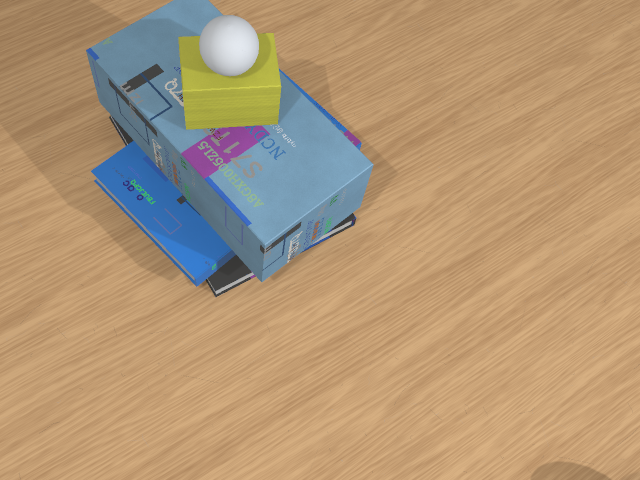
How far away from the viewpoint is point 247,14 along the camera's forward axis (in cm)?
80.6

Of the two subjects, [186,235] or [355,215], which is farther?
[355,215]

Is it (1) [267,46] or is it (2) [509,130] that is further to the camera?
(2) [509,130]

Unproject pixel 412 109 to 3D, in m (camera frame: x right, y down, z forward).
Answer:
(0.092, -0.129, 0.776)

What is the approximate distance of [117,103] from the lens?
65.9 centimetres

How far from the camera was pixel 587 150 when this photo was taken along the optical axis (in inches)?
30.55

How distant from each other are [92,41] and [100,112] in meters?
0.085

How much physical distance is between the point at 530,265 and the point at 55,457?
436 mm

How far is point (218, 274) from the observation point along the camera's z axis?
66.3 cm

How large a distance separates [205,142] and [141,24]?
0.417 ft

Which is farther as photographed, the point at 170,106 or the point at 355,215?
the point at 355,215

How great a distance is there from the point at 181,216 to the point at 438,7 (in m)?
0.377

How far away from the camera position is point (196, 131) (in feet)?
2.015

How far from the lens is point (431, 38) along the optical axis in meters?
0.817

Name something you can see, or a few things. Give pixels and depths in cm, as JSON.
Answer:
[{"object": "ball", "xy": [229, 45], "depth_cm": 54.2}]

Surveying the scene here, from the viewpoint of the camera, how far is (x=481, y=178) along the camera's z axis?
0.749 m

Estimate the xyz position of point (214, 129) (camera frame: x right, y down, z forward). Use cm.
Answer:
(-8.3, -8.7, 61.7)

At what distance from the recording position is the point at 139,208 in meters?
0.662
